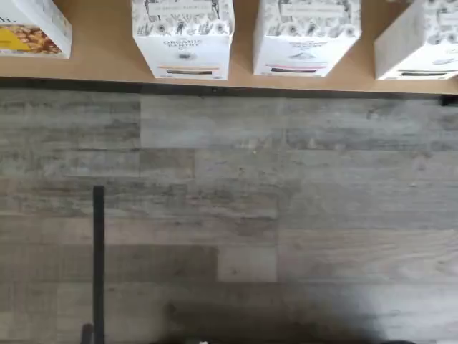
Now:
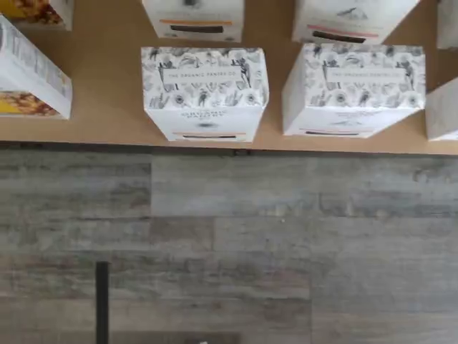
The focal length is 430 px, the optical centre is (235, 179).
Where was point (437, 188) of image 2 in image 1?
[387, 125]
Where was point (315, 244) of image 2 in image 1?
[281, 172]
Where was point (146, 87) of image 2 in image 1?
[134, 17]
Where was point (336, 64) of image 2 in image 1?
[289, 2]
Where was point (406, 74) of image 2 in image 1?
[345, 10]
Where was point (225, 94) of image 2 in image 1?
[199, 24]
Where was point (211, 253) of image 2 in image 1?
[193, 179]
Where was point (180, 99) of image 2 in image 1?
[162, 28]
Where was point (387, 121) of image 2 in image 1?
[335, 54]
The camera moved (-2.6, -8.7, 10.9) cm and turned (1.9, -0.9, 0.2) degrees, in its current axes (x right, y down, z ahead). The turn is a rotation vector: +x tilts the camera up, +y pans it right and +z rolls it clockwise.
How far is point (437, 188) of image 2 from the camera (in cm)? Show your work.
In image 1: (387, 125)
Lens distortion: small
With the camera's turn undone = (387, 125) rotated by (-1.9, 0.9, -0.2) degrees = (394, 139)
Disparity in y = 139 - 188 = -49 px
Pixels from centre = 139 - 179 = -40 px
Depth = (focal length * move down - pixels from centre * move ahead) / disparity = (430 * (-8.7) - (-40) * 10.9) / (-49) = (-3741 - (-436)) / (-49) = -3305 / (-49) = 67.4 cm
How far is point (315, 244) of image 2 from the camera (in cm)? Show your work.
In image 1: (281, 172)
Lens distortion: small
With the camera's turn undone = (281, 172) rotated by (-1.9, 0.9, -0.2) degrees = (288, 186)
Disparity in y = 186 - 244 = -58 px
Pixels from centre = 186 - 179 = 7 px
Depth = (focal length * move down - pixels from centre * move ahead) / disparity = (430 * (-8.7) - 7 * 10.9) / (-58) = (-3741 - 76.3) / (-58) = -3817.3 / (-58) = 65.8 cm
